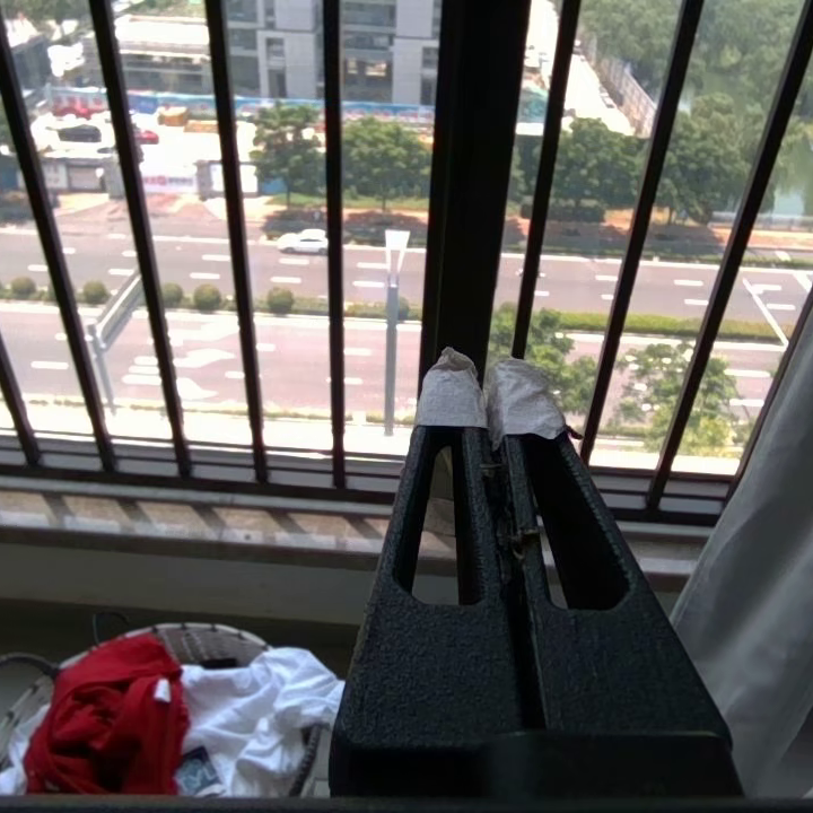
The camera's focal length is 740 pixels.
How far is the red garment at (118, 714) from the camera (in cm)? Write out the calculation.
Real size ≈ 13.6 cm
Endpoints: (48, 713), (188, 715)
Size in the image = sqrt((188 - 48)^2 + (715 - 713)^2) = 140 px
Distance from the camera = focal length * real size / size in the image = 740 * 13.6 / 140 = 71.9 cm
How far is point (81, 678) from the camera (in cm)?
77.4
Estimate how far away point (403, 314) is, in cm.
105.7
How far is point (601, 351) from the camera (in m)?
1.031
